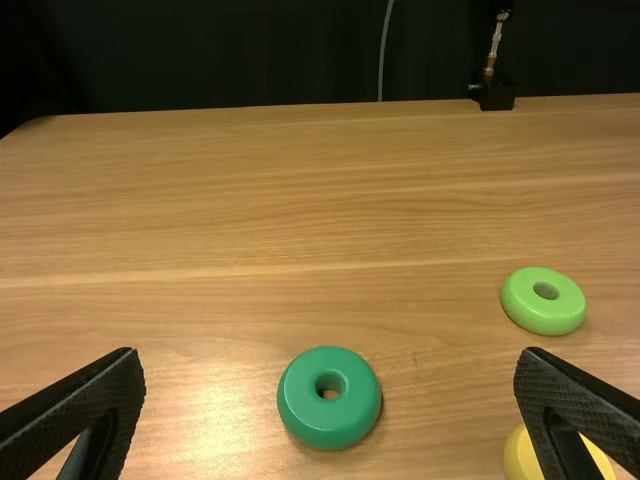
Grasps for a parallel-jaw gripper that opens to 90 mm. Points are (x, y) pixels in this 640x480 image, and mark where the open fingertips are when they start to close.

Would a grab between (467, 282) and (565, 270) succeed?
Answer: No

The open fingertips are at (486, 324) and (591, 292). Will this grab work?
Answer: Yes

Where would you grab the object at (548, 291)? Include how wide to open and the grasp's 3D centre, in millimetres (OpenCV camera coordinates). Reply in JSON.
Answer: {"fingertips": [[486, 283], [597, 334]], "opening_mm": 75, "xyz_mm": [151, 49, 272]}

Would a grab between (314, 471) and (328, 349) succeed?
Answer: Yes

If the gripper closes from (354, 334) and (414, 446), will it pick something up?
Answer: No

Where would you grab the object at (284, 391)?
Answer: [[260, 405], [396, 401]]

